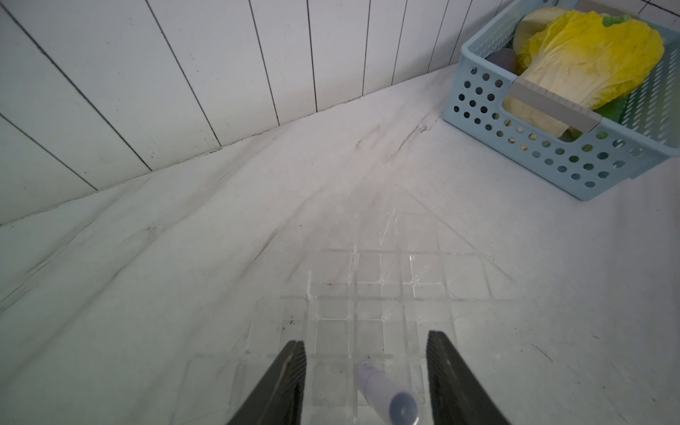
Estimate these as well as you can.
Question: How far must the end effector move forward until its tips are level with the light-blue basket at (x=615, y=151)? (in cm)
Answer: 15.0 centimeters

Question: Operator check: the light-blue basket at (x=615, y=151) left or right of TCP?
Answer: Right

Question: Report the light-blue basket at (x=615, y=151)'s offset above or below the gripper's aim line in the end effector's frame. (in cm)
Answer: 3.9 centimeters up

